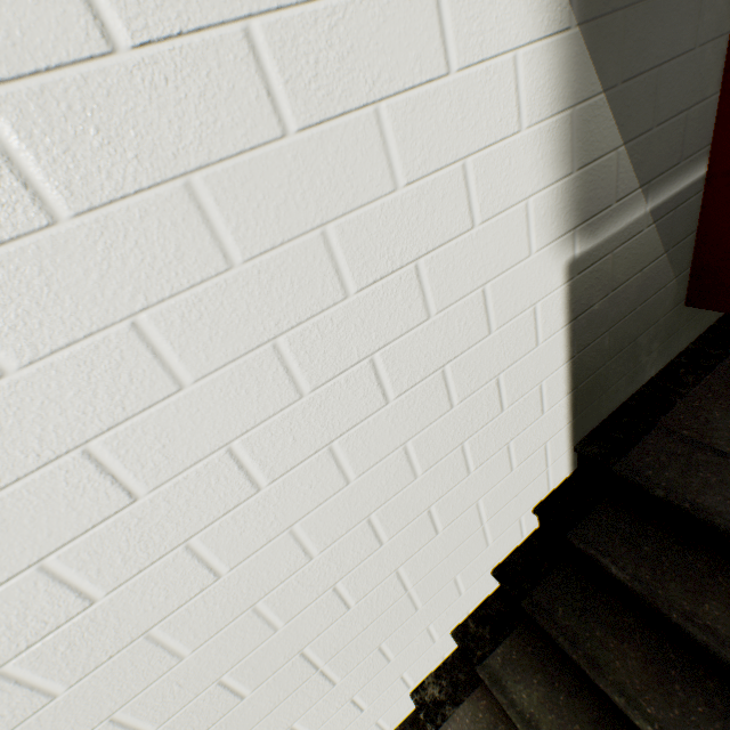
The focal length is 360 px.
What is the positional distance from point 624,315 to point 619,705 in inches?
55.3

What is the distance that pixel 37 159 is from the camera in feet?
1.72

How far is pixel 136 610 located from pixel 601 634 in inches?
63.2

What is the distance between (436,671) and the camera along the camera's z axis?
175cm

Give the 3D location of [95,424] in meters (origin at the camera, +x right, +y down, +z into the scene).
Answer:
(-0.50, 0.11, 0.68)

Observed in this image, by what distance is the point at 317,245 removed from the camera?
77 cm

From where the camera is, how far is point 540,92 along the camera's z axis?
0.92 m

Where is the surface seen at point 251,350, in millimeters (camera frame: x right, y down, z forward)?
(-241, -30, 776)

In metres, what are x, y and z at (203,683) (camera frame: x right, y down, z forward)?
(-0.46, 0.90, 1.04)

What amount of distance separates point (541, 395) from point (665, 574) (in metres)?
0.78

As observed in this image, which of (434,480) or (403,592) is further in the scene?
(403,592)

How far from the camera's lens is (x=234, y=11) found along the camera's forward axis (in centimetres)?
58

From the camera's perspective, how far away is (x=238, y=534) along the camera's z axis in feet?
3.02

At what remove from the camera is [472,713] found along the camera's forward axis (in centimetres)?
159

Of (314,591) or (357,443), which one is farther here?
(314,591)

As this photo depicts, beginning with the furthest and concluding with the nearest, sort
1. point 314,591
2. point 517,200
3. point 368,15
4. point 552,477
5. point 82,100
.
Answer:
point 552,477 > point 314,591 > point 517,200 > point 368,15 > point 82,100

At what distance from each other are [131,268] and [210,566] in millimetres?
727

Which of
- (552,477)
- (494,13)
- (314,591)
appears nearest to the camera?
(494,13)

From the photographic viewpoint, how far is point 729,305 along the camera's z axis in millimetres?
1611

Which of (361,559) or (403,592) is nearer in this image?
(361,559)

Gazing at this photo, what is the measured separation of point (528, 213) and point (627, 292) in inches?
28.9

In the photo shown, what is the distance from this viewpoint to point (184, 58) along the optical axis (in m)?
0.56

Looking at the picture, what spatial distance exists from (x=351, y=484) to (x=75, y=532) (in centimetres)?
63
